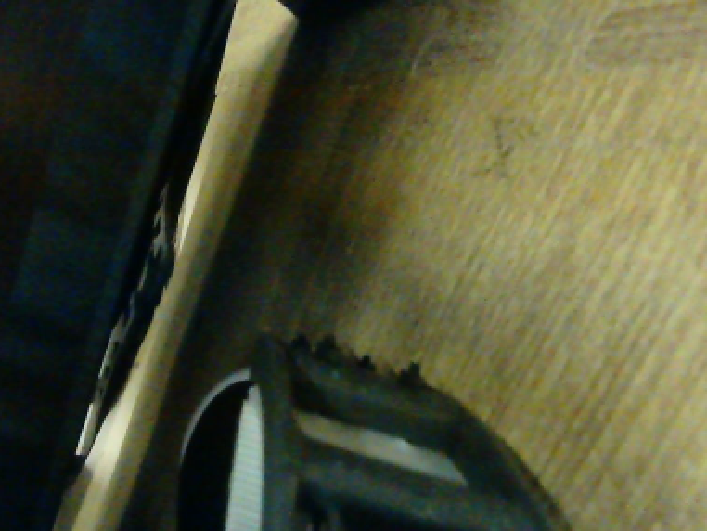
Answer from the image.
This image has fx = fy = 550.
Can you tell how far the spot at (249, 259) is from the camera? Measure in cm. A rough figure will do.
~22 centimetres.

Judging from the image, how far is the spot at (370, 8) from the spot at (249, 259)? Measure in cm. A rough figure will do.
~10 centimetres.

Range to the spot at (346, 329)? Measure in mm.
~133 millimetres.

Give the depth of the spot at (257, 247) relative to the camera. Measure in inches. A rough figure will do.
~8 inches.

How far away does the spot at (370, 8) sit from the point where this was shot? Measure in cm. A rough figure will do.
~18 centimetres.

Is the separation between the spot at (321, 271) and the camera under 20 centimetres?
Yes.

